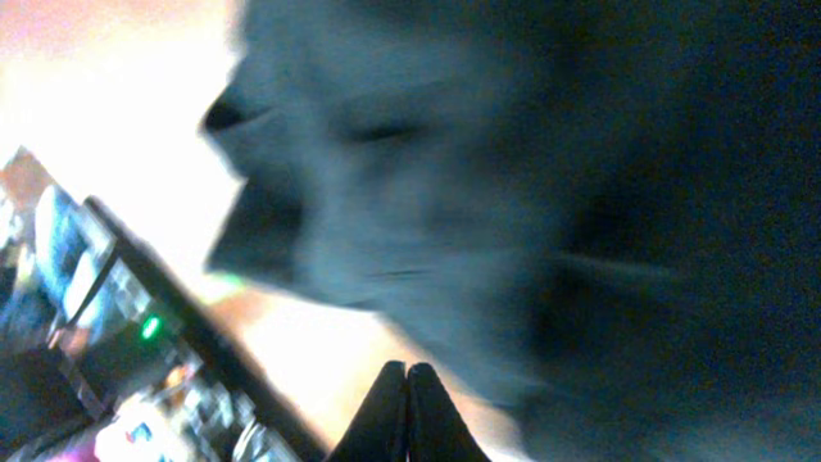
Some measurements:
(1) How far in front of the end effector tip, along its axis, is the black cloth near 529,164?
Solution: 1.6 centimetres.
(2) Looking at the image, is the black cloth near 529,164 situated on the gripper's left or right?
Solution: Right.
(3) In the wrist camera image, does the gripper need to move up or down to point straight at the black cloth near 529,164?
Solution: Up.
